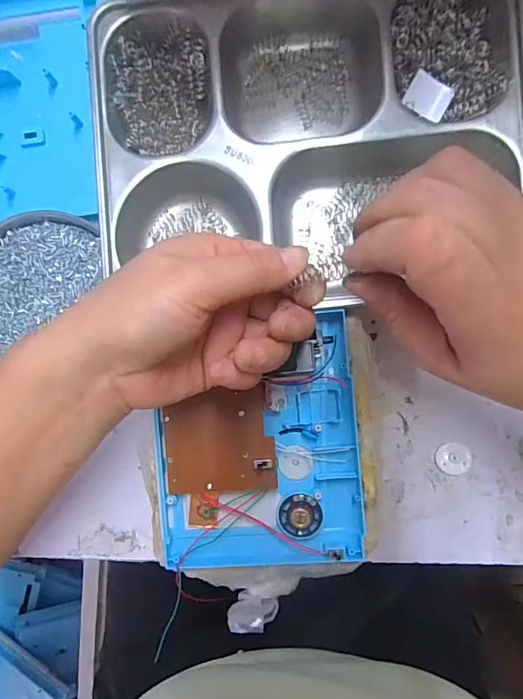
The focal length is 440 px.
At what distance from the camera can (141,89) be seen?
32.8 cm

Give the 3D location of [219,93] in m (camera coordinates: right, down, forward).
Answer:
(-0.030, -0.170, 0.312)

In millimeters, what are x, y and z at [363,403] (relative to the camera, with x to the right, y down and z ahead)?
(66, 37, 289)

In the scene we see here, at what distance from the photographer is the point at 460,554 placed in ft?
1.03

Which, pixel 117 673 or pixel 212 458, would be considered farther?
pixel 117 673

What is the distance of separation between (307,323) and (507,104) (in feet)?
0.71

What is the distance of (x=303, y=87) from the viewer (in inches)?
13.55

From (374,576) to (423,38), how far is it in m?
0.40

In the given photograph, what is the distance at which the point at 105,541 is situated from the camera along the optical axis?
32.1cm

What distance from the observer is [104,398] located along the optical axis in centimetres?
20.3

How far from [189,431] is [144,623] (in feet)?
0.69

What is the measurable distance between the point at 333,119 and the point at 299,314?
8.01 inches

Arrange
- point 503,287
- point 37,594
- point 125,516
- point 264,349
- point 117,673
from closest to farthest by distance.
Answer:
1. point 503,287
2. point 264,349
3. point 125,516
4. point 117,673
5. point 37,594

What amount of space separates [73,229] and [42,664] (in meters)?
0.64

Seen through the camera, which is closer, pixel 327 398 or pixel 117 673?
pixel 327 398

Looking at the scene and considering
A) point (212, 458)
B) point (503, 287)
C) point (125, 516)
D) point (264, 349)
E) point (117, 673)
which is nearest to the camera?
point (503, 287)

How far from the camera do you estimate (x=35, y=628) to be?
0.60 metres

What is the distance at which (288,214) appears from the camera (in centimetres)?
32.4

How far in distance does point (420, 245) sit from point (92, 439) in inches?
6.84

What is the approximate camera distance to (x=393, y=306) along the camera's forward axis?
0.642 ft

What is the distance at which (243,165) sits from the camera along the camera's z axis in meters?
0.30

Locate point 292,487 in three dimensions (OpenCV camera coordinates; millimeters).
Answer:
(21, 95, 292)

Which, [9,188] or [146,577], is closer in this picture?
[9,188]
